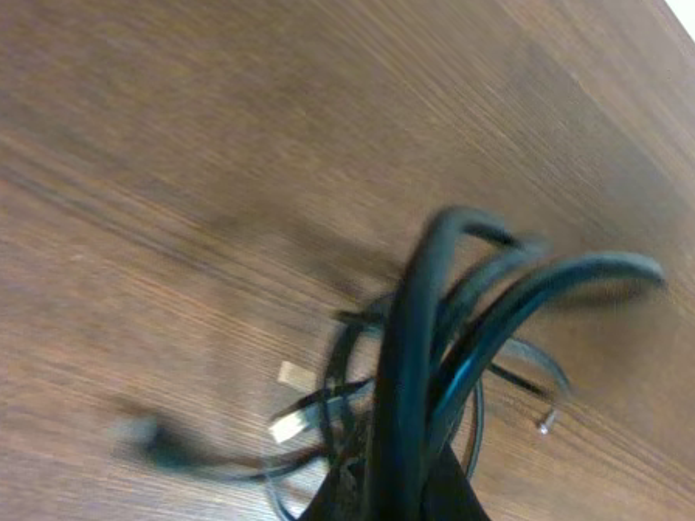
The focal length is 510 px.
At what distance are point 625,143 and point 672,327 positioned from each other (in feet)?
0.633

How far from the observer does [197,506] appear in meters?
0.283

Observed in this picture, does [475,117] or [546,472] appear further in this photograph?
[546,472]

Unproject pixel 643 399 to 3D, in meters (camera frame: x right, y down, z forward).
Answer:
(0.283, 0.133, 0.451)

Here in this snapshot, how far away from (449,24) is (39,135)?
254mm

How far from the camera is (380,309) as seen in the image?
0.326 meters

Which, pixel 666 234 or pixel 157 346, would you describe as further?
pixel 666 234

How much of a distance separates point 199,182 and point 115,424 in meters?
0.129

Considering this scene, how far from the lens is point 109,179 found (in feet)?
0.850

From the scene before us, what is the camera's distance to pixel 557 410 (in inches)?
15.77

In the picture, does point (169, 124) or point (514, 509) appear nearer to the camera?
point (169, 124)

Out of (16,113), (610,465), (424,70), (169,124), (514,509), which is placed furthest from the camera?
(610,465)

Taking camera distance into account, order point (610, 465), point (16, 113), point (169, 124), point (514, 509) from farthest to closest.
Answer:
point (610, 465) > point (514, 509) > point (169, 124) > point (16, 113)

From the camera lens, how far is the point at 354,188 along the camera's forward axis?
0.315 meters

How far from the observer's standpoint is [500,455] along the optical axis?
1.231 ft

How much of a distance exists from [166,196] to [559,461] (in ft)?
1.188

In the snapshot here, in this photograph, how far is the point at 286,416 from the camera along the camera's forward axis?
0.302 meters

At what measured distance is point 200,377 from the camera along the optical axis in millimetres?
281

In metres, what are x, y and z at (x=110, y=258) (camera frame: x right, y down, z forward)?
(-0.115, -0.001, 0.261)

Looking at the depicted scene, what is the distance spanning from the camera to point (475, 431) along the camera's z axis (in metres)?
0.363

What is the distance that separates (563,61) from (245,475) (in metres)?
0.379

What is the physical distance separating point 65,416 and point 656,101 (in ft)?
1.698

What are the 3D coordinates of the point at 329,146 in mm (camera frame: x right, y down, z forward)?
(-10, -69, 307)
